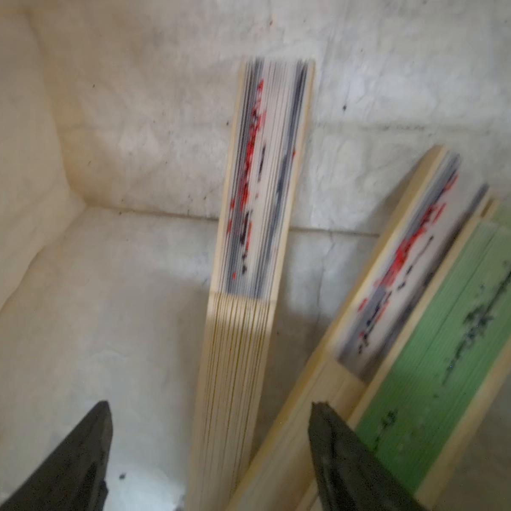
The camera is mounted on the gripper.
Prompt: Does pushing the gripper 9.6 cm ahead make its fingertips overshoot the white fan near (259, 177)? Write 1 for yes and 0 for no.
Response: 1

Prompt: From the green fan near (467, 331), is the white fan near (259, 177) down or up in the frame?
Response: Up.

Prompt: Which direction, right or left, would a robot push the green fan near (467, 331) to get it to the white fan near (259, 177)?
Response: Left.

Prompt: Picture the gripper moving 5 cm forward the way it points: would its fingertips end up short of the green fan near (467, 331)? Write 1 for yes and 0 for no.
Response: 0

